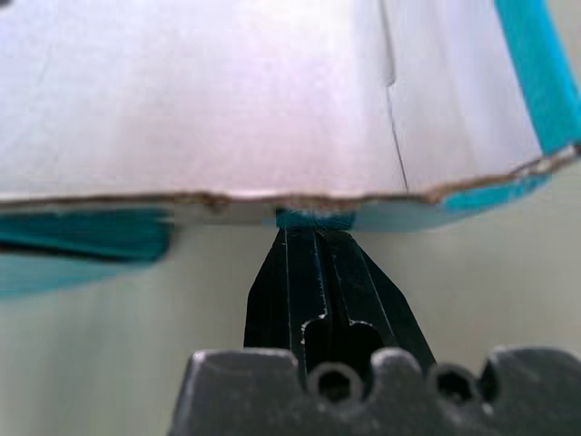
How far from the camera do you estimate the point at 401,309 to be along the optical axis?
0.06 m

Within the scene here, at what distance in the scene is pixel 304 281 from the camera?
2.56 inches

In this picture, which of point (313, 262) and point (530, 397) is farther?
point (313, 262)

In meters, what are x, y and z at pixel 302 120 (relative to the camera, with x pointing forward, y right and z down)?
(0.125, 0.006, -0.034)

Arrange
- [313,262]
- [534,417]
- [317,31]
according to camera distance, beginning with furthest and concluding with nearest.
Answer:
[317,31]
[313,262]
[534,417]

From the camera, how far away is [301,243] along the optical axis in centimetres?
7.4

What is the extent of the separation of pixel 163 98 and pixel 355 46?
2.85 inches

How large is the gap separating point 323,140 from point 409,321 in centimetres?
7.6

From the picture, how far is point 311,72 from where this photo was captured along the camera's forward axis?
130 mm

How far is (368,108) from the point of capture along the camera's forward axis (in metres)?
0.13

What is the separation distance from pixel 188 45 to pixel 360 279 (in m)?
0.11

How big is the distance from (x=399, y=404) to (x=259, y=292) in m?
0.03

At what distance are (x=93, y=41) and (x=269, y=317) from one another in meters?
0.13

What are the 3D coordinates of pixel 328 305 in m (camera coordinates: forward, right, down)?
(0.062, 0.007, 0.015)

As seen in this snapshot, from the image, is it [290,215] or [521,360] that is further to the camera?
[290,215]

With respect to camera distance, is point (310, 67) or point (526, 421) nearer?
point (526, 421)

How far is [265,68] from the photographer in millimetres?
133

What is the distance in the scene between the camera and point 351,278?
0.07 metres

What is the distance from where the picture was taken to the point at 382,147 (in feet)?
0.40

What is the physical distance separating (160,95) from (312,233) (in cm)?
8.8

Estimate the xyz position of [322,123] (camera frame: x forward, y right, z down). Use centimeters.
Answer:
(12.4, 1.3, -3.3)

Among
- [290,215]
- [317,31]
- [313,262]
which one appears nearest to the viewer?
[313,262]

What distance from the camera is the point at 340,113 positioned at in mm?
126
